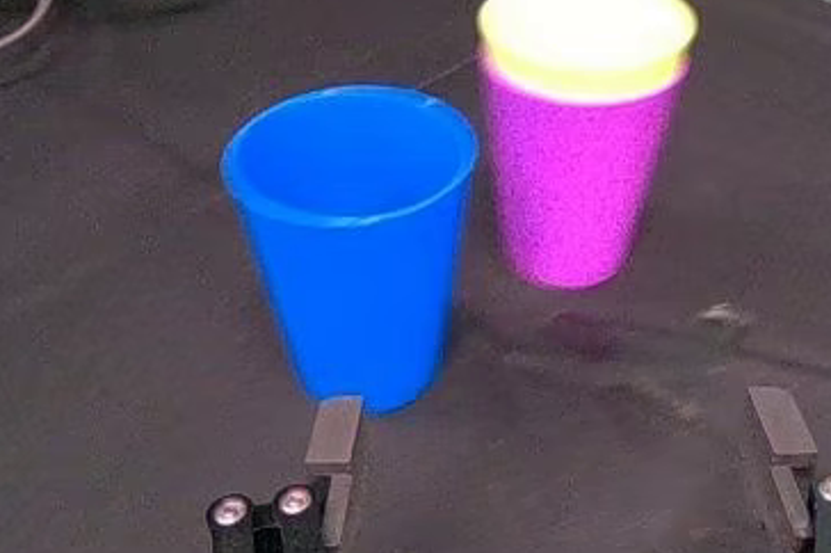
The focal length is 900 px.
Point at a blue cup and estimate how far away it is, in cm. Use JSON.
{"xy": [357, 231], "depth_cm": 21.3}
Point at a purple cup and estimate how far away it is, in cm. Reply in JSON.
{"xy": [576, 183], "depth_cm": 27.9}
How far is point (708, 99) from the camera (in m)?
0.424
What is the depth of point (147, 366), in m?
0.283
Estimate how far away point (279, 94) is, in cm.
41.6
